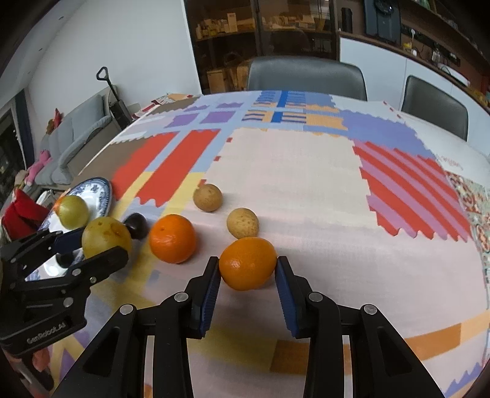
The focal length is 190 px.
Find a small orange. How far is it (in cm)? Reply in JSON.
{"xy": [247, 261], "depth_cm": 10.4}
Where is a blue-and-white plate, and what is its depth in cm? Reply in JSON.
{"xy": [96, 191], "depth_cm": 22.2}
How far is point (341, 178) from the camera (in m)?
0.194
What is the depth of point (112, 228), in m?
0.122
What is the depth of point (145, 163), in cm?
26.1
